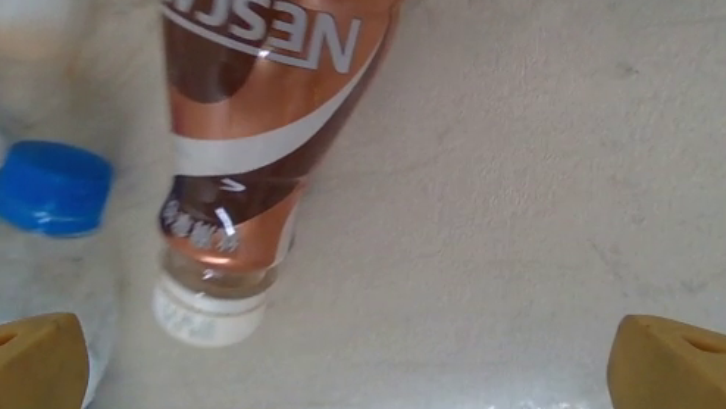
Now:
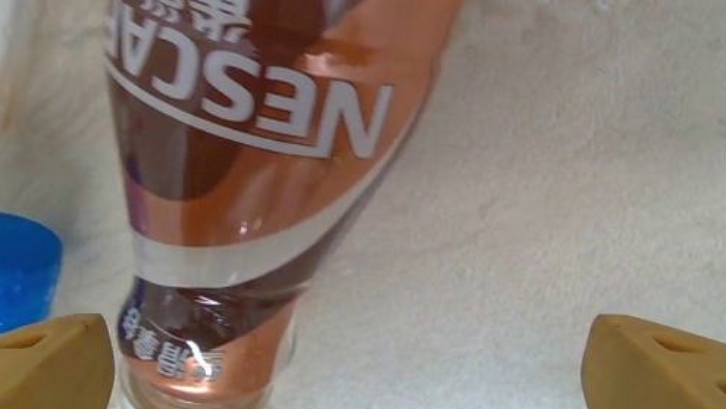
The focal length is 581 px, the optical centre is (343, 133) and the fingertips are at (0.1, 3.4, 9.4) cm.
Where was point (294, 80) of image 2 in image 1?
[292, 10]
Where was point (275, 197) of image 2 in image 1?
[279, 99]
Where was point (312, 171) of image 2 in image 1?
[305, 79]
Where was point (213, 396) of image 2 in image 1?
[232, 267]
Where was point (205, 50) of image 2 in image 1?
out of view
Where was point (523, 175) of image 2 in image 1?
[471, 109]
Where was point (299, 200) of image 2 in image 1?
[296, 102]
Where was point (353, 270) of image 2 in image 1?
[342, 188]
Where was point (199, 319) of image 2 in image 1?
[224, 201]
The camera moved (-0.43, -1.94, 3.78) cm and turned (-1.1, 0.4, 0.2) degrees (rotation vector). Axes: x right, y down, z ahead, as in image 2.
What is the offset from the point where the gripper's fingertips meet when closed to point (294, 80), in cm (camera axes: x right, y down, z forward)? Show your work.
In image 1: (292, 10)
Lens distortion: small
With the camera's turn undone = (292, 10) rotated by (1.1, -0.4, -0.2) degrees = (287, -2)
Shift in y = -2 - 80 = -82 px
Pixels from centre = -2 - 133 = -135 px
Depth = (focal length * move down - pixels from centre * move ahead) / shift = (581 * (-1.94) - (-135) * 3.78) / (-82) = (-1127.14 - (-510.3)) / (-82) = -616.84 / (-82) = 7.5 cm
Right of the camera = (x - centre x) * depth / focal length = (294 - 343) * 7.5 / 581 = -0.6 cm
Down from the camera = (y - centre y) * depth / focal length = (80 - 133) * 7.5 / 581 = -0.7 cm
Offset = (right, down, depth) - fingertips = (-0.6, -0.7, 7.5) - (0.1, 3.4, 9.4) = (-0.7, -4.1, -1.9) cm
Between the fingers? no
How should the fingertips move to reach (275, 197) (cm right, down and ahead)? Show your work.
In image 1: (279, 99)
Lens distortion: small
With the camera's turn undone = (279, 99) rotated by (1.1, -0.4, -0.2) degrees = (275, 88)
Shift in y = 88 - 197 = -109 px
Pixels from centre = 88 - 133 = -45 px
Depth = (focal length * move down - pixels from centre * move ahead) / shift = (581 * (-1.94) - (-45) * 3.78) / (-109) = (-1127.14 - (-170.1)) / (-109) = -957.04 / (-109) = 8.8 cm
Right of the camera = (x - centre x) * depth / focal length = (275 - 343) * 8.8 / 581 = -1.0 cm
Down from the camera = (y - centre y) * depth / focal length = (197 - 133) * 8.8 / 581 = 1.0 cm
Offset = (right, down, depth) - fingertips = (-1.0, 1.0, 8.8) - (0.1, 3.4, 9.4) = (-1.1, -2.4, -0.6) cm
Between the fingers? no
